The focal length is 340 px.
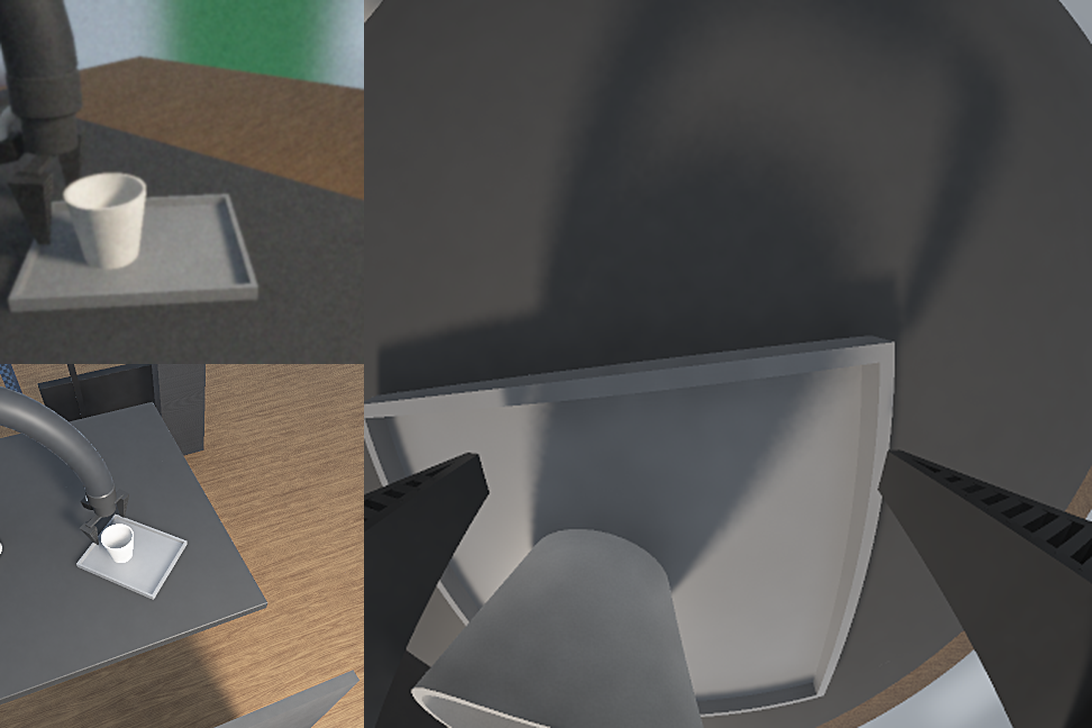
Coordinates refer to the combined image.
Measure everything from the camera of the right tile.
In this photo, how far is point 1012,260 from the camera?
11.0cm

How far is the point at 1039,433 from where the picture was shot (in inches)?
5.30

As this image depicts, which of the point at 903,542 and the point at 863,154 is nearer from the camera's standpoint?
the point at 863,154

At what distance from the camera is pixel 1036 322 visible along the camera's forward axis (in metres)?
0.118

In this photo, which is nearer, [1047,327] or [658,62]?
[658,62]

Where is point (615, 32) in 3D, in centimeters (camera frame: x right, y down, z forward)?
(-3.5, -11.5, 7.3)

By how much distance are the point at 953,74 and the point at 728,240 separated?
0.139 metres

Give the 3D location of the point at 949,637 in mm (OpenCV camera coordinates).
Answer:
(194, 227, 177)

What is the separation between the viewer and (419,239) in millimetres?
78

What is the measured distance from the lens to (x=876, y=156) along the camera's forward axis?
0.094 meters

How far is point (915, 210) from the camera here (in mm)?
100

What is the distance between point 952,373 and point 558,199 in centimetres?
15.1

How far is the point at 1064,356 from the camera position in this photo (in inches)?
5.01

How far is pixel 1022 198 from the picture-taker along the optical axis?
10.5 centimetres

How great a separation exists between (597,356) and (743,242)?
2.16 inches

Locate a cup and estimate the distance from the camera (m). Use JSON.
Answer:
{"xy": [569, 652], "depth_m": 0.050}

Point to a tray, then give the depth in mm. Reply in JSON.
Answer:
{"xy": [680, 491], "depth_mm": 106}

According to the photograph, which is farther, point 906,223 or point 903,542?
point 903,542

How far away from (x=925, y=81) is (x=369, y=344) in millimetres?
251
